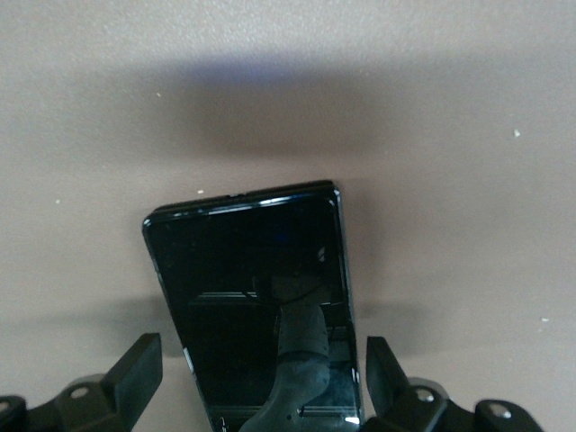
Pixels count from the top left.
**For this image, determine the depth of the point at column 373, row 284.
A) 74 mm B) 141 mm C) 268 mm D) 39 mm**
B)

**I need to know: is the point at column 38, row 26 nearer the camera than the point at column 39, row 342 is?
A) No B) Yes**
B)

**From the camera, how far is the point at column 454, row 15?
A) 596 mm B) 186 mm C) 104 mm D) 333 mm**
C)

